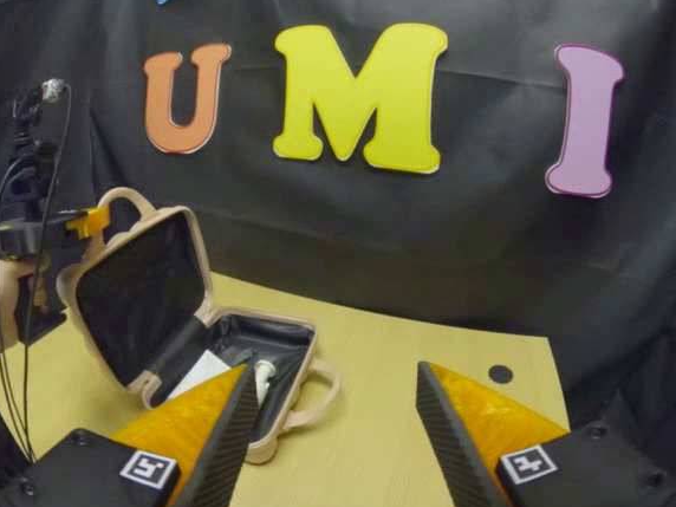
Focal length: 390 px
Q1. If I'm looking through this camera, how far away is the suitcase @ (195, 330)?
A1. Estimated at 25.9 inches.

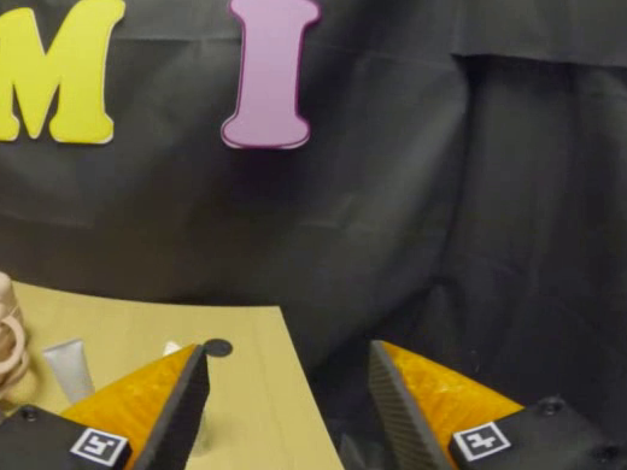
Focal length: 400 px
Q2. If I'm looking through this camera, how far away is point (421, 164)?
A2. Estimated at 33.3 inches.

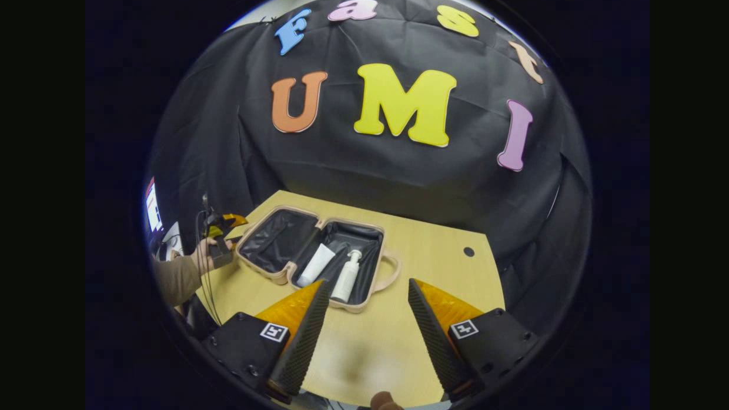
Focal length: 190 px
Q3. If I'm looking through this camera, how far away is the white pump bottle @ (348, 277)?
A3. Estimated at 19.9 inches.

